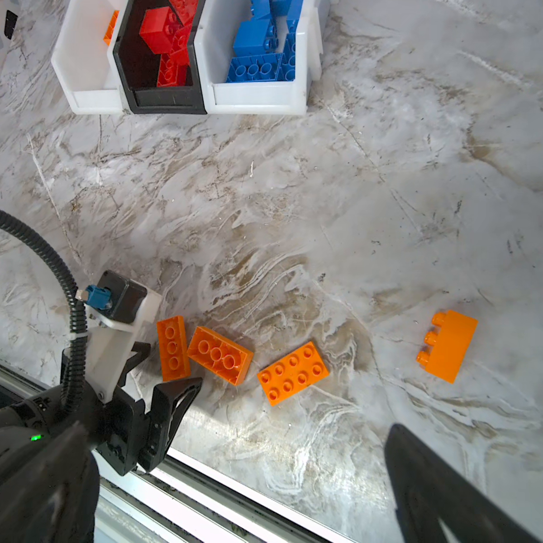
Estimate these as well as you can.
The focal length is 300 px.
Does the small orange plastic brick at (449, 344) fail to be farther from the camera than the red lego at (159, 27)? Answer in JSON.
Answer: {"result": "yes"}
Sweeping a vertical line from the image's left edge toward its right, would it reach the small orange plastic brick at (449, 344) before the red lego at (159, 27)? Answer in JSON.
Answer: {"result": "no"}
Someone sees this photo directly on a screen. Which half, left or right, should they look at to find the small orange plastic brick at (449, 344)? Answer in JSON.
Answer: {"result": "right"}
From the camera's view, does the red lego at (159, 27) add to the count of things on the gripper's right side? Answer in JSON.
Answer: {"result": "no"}
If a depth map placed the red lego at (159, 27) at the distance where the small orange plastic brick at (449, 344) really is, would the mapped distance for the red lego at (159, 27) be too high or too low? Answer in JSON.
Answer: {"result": "too low"}
